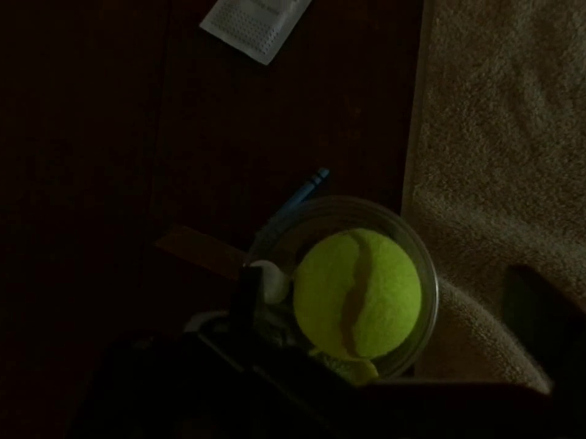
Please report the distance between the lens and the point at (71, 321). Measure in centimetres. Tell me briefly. 32.5 cm or so.
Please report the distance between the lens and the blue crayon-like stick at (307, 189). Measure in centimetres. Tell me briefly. 32.4 cm or so.
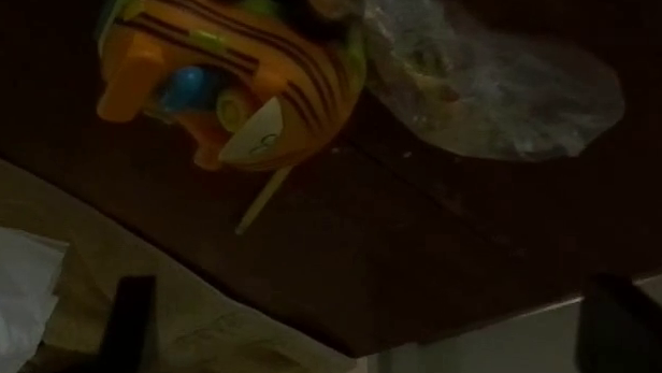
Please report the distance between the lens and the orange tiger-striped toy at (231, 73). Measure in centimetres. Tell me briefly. 32.3 cm or so.
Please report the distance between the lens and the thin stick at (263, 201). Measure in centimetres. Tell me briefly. 48.5 cm or so.
